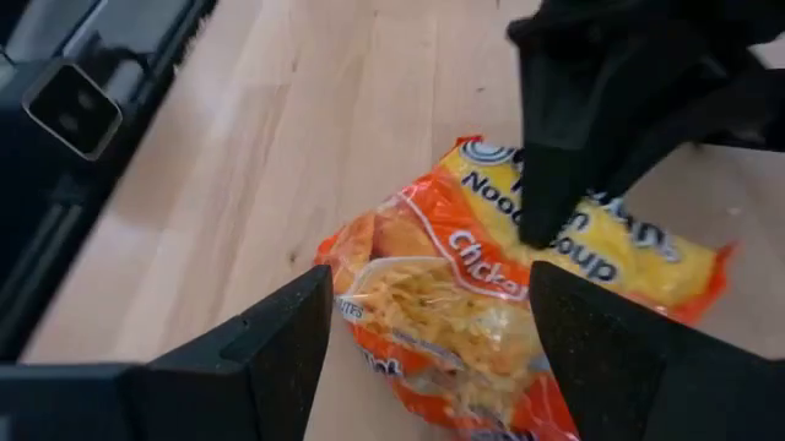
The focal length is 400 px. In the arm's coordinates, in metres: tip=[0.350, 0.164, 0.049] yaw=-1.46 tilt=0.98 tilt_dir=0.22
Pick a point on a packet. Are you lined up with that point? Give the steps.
Packet: at (429, 259)
Going straight down, the gripper lands at: (437, 316)
Offset right in the image ≈ -0.001 m
Offset up in the image ≈ 0.019 m
Image right, in the arm's axes = (cos(yaw), sin(yaw)) = (cos(-1.46), sin(-1.46)) = (0.111, -0.994)
Image up, in the arm's axes = (-sin(yaw), cos(yaw)) = (0.994, 0.111)
Move = offset right · image right + offset up · image up = -0.001 · (0.111, -0.994) + 0.019 · (0.994, 0.111) = (0.019, 0.003) m
Goal = tip + move = (0.350, 0.164) + (0.019, 0.003) = (0.369, 0.167) m
Length of the move = √(0.019² + 0.003²) = 0.019 m
Lined up (within 0.02 m)? 0.019 < 0.02, so yes
